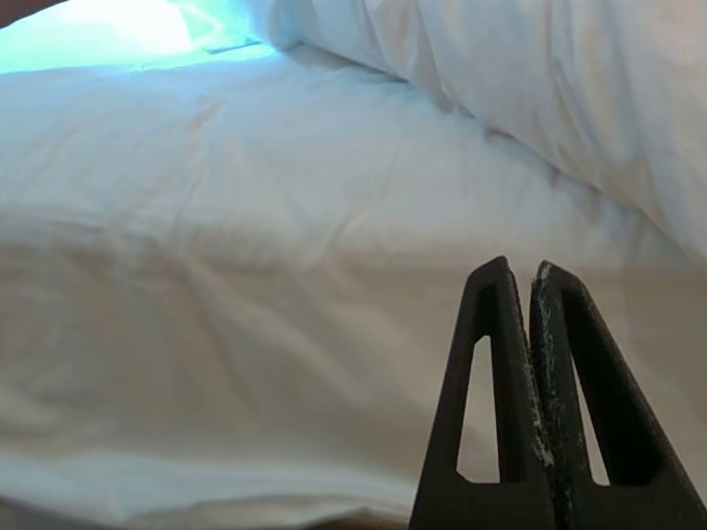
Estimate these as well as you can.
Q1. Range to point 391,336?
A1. 440 mm

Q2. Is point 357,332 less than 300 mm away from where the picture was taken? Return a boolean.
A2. False

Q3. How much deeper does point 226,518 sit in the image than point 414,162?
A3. 90 mm

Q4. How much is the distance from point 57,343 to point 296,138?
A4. 237 mm

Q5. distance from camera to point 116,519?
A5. 557 mm

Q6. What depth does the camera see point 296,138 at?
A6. 488 mm

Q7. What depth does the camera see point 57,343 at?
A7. 543 mm

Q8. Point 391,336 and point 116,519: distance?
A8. 285 mm

